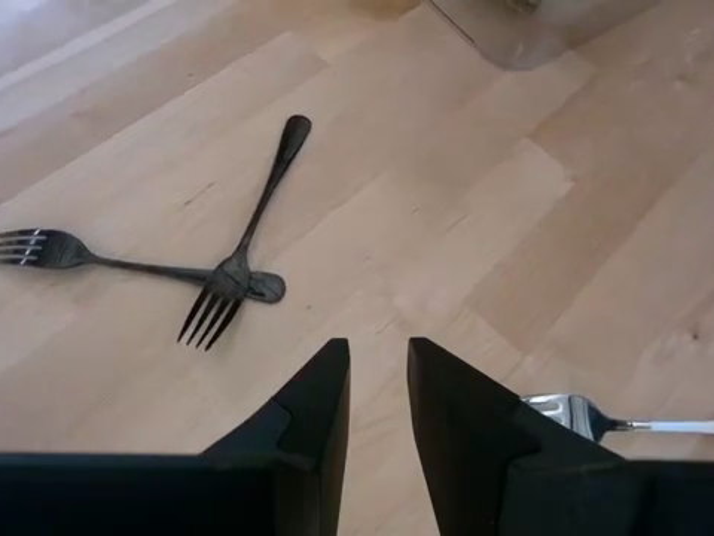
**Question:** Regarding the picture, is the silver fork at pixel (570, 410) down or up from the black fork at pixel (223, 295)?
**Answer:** down

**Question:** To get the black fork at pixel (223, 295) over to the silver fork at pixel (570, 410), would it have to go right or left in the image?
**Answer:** right

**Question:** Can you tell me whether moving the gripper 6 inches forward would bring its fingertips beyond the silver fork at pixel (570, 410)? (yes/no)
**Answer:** yes

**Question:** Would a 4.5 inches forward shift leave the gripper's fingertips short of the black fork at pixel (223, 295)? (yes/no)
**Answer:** yes

